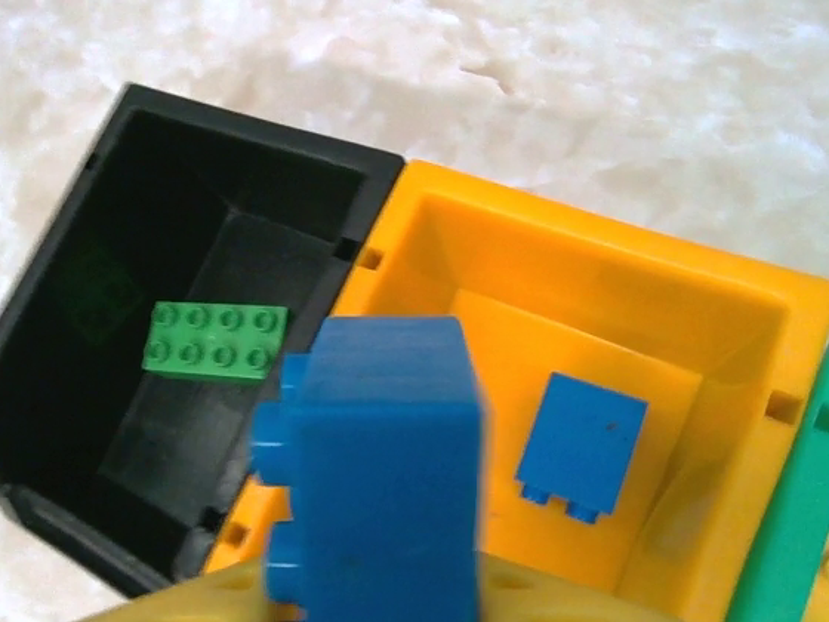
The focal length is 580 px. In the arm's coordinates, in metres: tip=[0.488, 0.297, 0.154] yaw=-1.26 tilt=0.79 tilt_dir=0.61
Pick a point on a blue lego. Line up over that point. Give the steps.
Blue lego: at (378, 490)
Where the gripper would land: (374, 581)
Offset right in the picture ≈ 0.010 m
Offset up in the picture ≈ 0.011 m
Picture right, in the arm's axes = (cos(yaw), sin(yaw)) = (cos(-1.26), sin(-1.26)) = (0.306, -0.952)
Picture up, in the arm's axes = (-sin(yaw), cos(yaw)) = (0.952, 0.306)
Move = offset right * picture right + offset up * picture up = 0.010 * (0.306, -0.952) + 0.011 * (0.952, 0.306) = (0.014, -0.006) m
New position = tip + move = (0.488, 0.297) + (0.014, -0.006) = (0.502, 0.291) m
Length of the move = sqrt(0.014^2 + (-0.006)^2) = 0.015 m
Lined up before the move (within 0.02 m)? 0.015 < 0.02, so yes
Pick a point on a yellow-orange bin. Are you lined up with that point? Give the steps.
Yellow-orange bin: at (489, 239)
Where the gripper would land: (374, 581)
Offset right in the picture ≈ 0.017 m
Offset up in the picture ≈ 0.098 m
Picture right, in the arm's axes = (cos(yaw), sin(yaw)) = (cos(-1.26), sin(-1.26)) = (0.306, -0.952)
Picture up, in the arm's axes = (-sin(yaw), cos(yaw)) = (0.952, 0.306)
Move = offset right * picture right + offset up * picture up = 0.017 * (0.306, -0.952) + 0.098 * (0.952, 0.306) = (0.098, 0.014) m
New position = tip + move = (0.488, 0.297) + (0.098, 0.014) = (0.586, 0.311) m
Length of the move = sqrt(0.098^2 + 0.014^2) = 0.099 m
Lined up (within 0.02 m)? 0.099 >= 0.02, so no
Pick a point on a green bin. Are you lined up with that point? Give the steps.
Green bin: at (800, 563)
Where the gripper would land: (374, 581)
Offset right in the picture ≈ 0.080 m
Offset up in the picture ≈ 0.001 m
Picture right, in the arm's axes = (cos(yaw), sin(yaw)) = (cos(-1.26), sin(-1.26)) = (0.306, -0.952)
Picture up, in the arm's axes = (-sin(yaw), cos(yaw)) = (0.952, 0.306)
Move = offset right * picture right + offset up * picture up = 0.080 * (0.306, -0.952) + 0.001 * (0.952, 0.306) = (0.025, -0.076) m
New position = tip + move = (0.488, 0.297) + (0.025, -0.076) = (0.513, 0.221) m
Length of the move = sqrt(0.025^2 + (-0.076)^2) = 0.080 m
Lined up (within 0.02 m)? 0.080 >= 0.02, so no
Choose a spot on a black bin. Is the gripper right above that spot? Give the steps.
Black bin: at (46, 341)
Where the gripper would land: (374, 581)
Offset right in the picture ≈ -0.151 m
Offset up in the picture ≈ 0.079 m
Picture right, in the arm's axes = (cos(yaw), sin(yaw)) = (cos(-1.26), sin(-1.26)) = (0.306, -0.952)
Picture up, in the arm's axes = (-sin(yaw), cos(yaw)) = (0.952, 0.306)
Move = offset right * picture right + offset up * picture up = -0.151 * (0.306, -0.952) + 0.079 * (0.952, 0.306) = (0.029, 0.168) m
New position = tip + move = (0.488, 0.297) + (0.029, 0.168) = (0.517, 0.465) m
Length of the move = sqrt(0.029^2 + 0.168^2) = 0.170 m
Lined up (within 0.02 m)? 0.170 >= 0.02, so no
